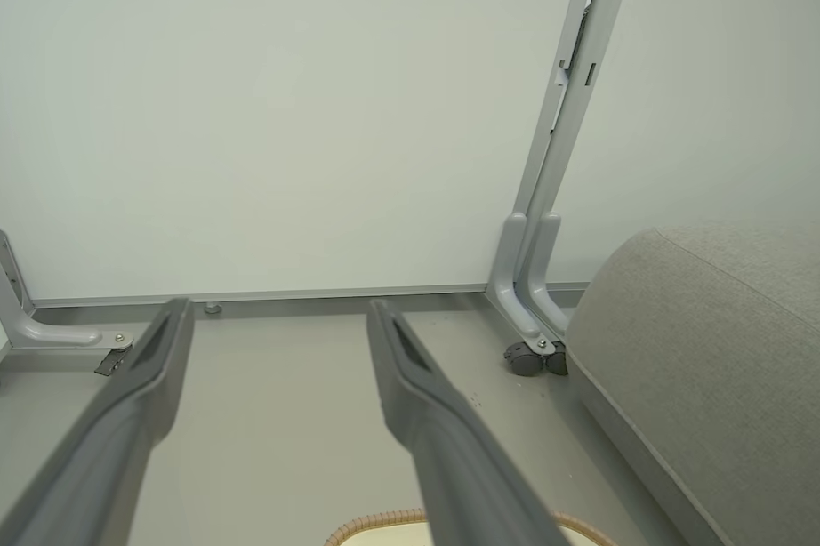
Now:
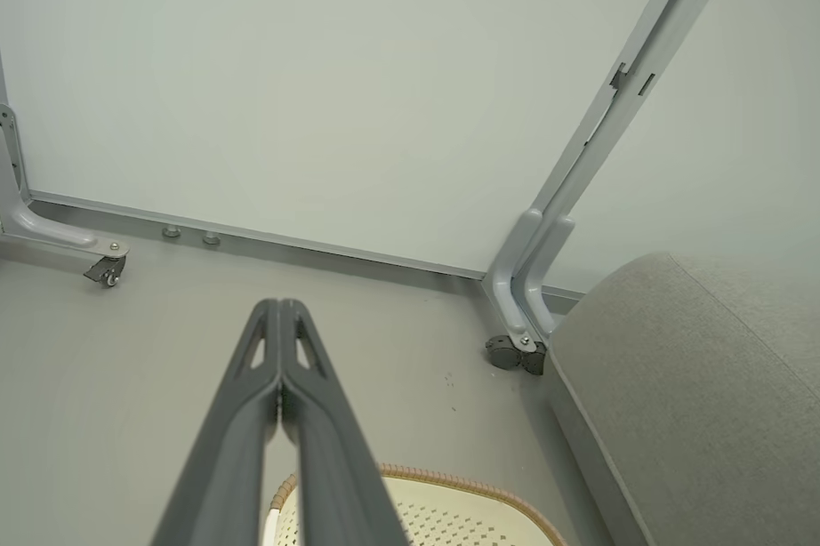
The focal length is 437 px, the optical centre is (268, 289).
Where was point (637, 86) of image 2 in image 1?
[581, 77]
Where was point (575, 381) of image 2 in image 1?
[600, 376]
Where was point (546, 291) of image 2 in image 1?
[551, 288]
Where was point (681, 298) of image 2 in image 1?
[679, 272]
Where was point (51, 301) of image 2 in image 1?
[68, 403]
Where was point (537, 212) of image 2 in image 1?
[521, 215]
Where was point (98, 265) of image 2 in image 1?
[107, 359]
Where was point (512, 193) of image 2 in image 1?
[490, 202]
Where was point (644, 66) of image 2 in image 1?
[583, 58]
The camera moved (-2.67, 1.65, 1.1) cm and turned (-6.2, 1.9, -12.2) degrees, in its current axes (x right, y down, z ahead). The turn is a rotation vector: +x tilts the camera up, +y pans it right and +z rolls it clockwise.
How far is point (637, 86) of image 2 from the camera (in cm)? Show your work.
Match in image 1: (581, 77)
Lens distortion: too large to triangulate
Depth by eye ~ 67.1 cm
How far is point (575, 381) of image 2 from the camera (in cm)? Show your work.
Match in image 1: (600, 376)
Lens distortion: small
Corrected for the turn = (600, 376) rotated by (6.2, -1.9, 12.2) degrees = (551, 390)
Shift in x = 551 - 575 = -24 px
Pixels from centre = 551 - 268 = 283 px
Depth = (focal length * move right - pixels from centre * move ahead) / shift = (437 * (-2.67) - 283 * 1.1) / (-24) = (-1166.79 - 311.3) / (-24) = -1478.09 / (-24) = 61.6 cm
